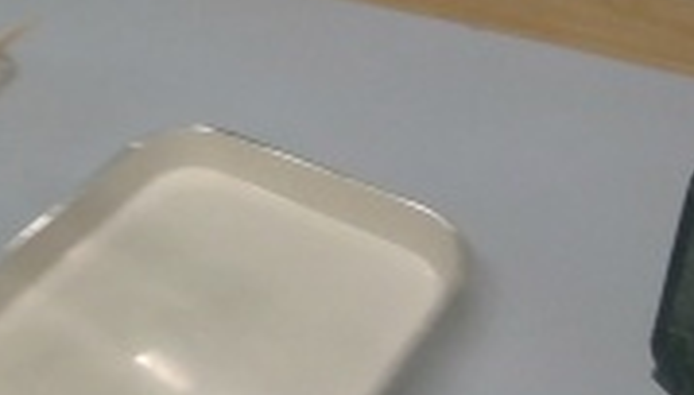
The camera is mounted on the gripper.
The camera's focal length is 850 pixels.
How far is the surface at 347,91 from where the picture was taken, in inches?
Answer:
About 15.7in.
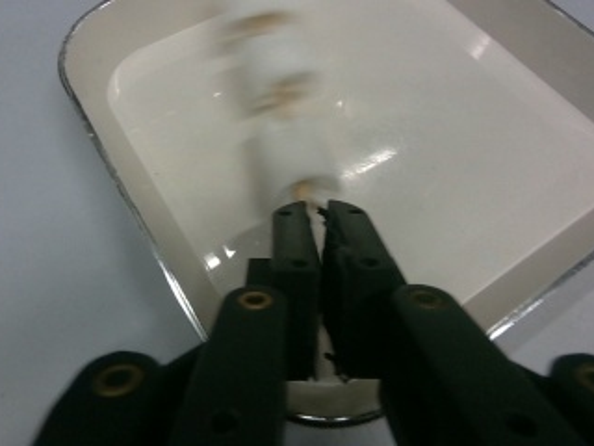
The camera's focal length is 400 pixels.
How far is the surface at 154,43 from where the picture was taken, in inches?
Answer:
About 5.8in.
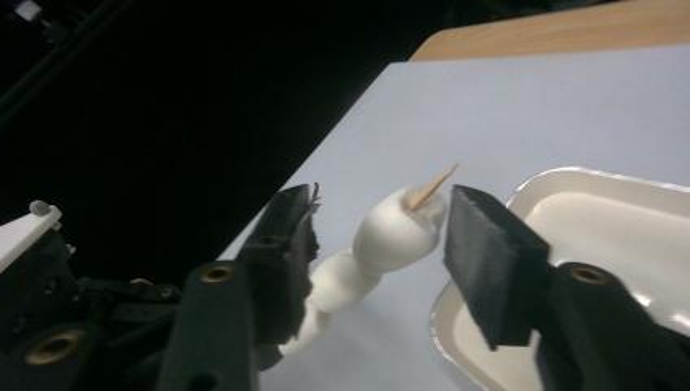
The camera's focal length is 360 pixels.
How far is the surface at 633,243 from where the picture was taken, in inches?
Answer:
About 7.9in.
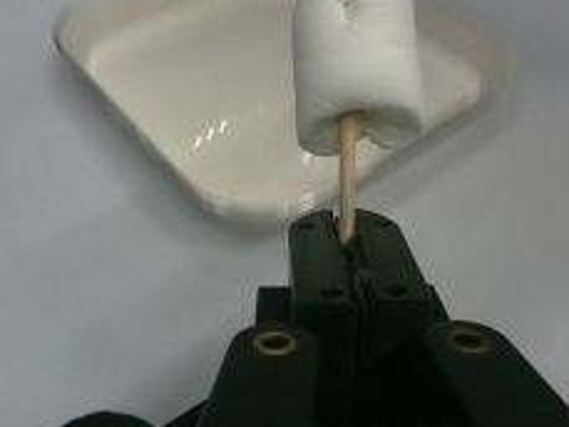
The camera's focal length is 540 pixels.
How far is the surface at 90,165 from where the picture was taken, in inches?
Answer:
About 8.1in.
